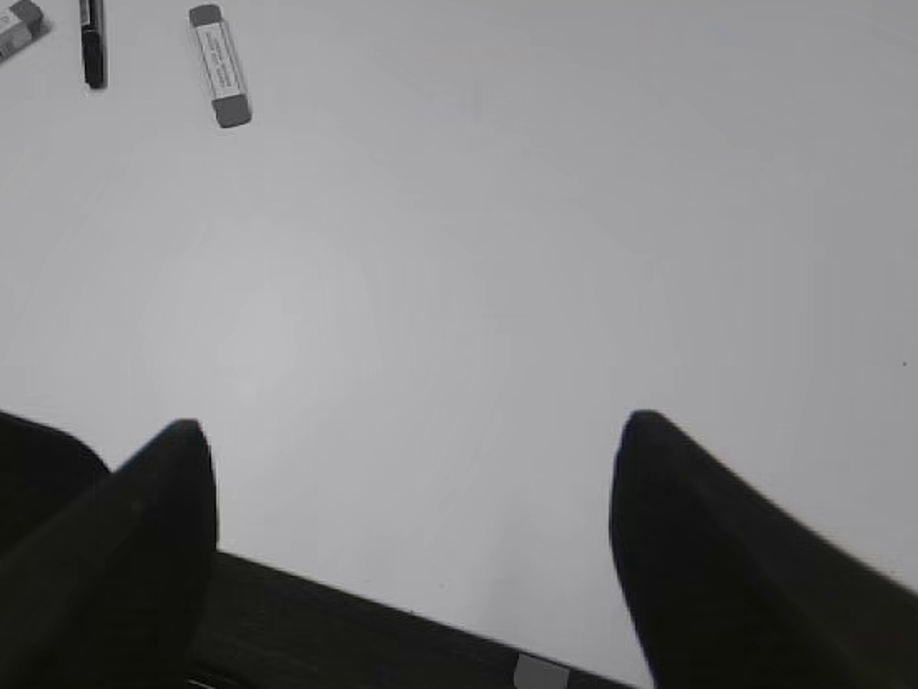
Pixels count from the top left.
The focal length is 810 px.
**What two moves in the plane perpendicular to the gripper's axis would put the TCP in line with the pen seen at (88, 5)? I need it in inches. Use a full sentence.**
It's 6.0 in left and 1.7 in up in the gripper's frame.

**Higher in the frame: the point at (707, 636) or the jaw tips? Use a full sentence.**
In the frame, the jaw tips appear higher than the point at (707, 636).

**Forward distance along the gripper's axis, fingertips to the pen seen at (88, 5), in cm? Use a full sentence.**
Measured along the approach axis, the fingertips are short of the pen seen at (88, 5) by 32.7 cm.

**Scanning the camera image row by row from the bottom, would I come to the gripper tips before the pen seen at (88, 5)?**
Yes.

